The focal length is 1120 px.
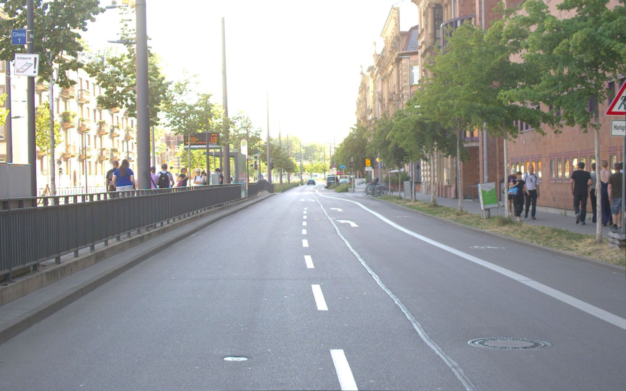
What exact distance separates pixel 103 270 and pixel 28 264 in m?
3.62

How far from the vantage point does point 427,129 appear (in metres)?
52.2

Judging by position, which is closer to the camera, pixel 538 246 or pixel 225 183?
pixel 538 246

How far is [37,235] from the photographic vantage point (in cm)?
1403

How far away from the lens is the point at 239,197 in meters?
53.0

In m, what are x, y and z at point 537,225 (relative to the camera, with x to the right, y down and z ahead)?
(6.48, 0.96, 31.93)

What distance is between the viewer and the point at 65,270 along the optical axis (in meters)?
15.1

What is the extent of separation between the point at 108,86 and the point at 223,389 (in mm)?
23373

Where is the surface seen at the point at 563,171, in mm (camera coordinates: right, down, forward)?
(9033, -719, 39890)

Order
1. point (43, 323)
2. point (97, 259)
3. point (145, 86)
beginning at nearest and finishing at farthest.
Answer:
point (43, 323), point (97, 259), point (145, 86)

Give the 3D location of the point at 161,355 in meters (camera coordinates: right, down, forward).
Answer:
(-1.32, 1.44, 9.84)

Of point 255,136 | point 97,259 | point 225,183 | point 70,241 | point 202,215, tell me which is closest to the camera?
point 70,241

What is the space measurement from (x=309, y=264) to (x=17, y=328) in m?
9.76

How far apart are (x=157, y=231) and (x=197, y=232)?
11.9ft

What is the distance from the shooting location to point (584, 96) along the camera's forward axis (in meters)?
23.1

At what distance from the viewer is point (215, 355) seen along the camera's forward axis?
31.6ft

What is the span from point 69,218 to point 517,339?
746cm

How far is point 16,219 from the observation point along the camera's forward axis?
511 inches

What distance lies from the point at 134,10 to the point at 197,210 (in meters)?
7.04

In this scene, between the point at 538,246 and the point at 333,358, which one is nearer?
the point at 333,358

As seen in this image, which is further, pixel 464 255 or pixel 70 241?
pixel 464 255

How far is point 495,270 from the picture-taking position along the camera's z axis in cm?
1869

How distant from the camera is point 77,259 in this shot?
16.7m
